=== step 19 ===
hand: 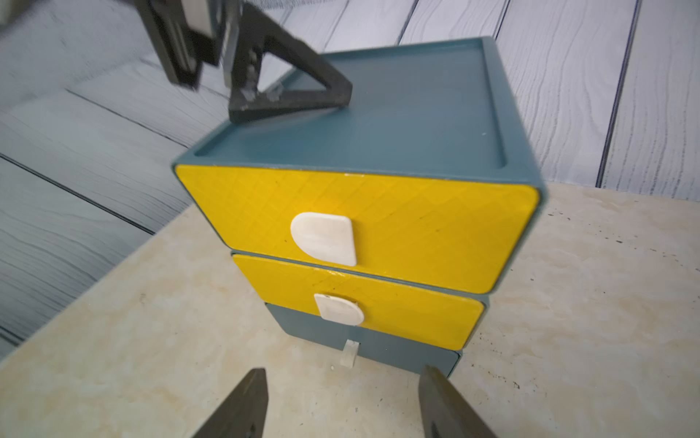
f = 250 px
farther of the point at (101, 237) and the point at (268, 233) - The point at (101, 237)
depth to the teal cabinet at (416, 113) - 145 millimeters
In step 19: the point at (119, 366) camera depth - 303 millimeters
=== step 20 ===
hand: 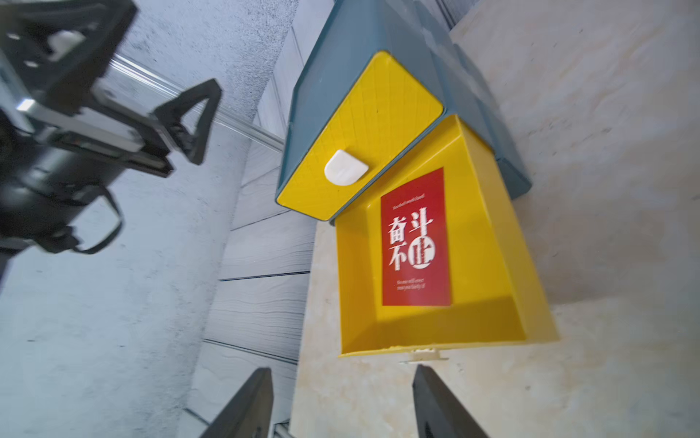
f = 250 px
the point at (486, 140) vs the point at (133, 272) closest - The point at (486, 140)
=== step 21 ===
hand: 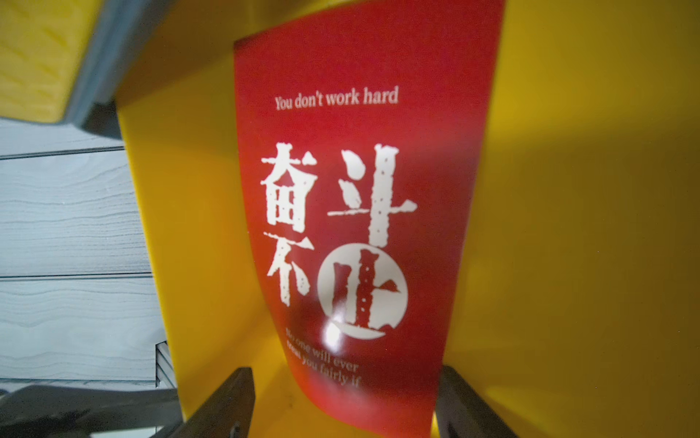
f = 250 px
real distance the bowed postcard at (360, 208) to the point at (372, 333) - 44 millimeters
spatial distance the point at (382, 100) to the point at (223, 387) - 96 millimeters
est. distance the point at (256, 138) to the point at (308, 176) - 28 millimeters
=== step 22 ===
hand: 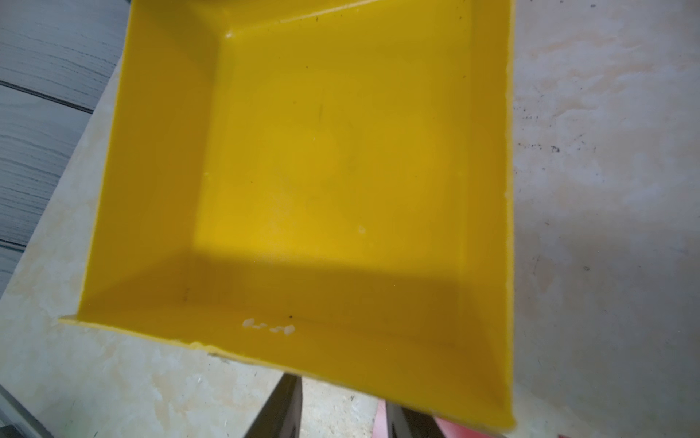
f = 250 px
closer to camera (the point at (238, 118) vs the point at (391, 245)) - The point at (391, 245)
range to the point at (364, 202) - 141 millimeters
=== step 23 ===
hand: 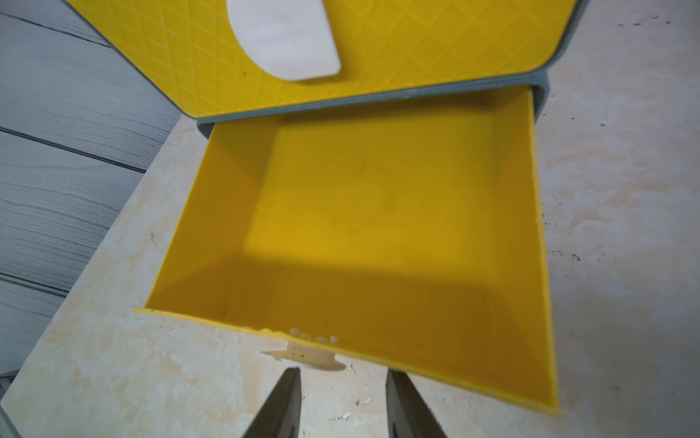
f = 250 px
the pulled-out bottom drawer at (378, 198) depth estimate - 153 millimeters
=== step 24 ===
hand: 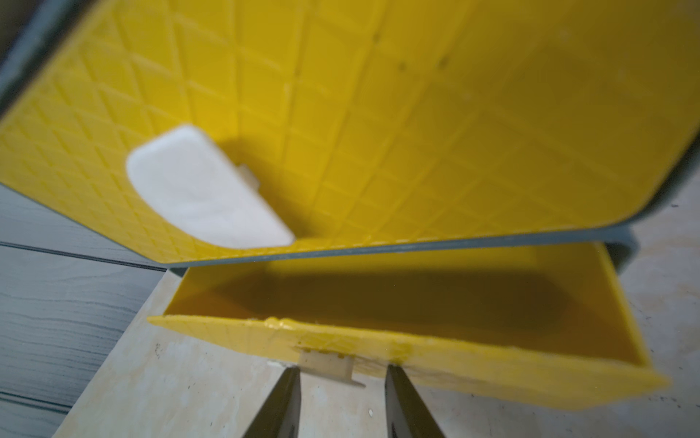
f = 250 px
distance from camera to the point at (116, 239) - 110 millimeters
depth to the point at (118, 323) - 425 millimeters
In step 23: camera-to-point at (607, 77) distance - 240 millimeters
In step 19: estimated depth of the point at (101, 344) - 326 millimeters
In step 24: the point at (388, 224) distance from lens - 64 millimeters
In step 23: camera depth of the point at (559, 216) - 208 millimeters
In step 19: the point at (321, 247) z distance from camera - 143 millimeters
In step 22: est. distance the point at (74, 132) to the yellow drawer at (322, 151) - 513 millimeters
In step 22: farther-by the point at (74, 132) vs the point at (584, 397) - 257 millimeters
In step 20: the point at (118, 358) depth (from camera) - 479 millimeters
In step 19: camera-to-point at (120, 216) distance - 468 millimeters
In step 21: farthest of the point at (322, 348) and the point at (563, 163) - The point at (322, 348)
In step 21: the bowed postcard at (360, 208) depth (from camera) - 83 millimeters
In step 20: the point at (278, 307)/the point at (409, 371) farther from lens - The point at (278, 307)
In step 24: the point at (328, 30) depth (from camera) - 37 millimeters
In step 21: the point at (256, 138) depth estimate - 97 millimeters
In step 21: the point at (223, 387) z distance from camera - 79 millimeters
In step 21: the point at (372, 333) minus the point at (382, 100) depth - 21 millimeters
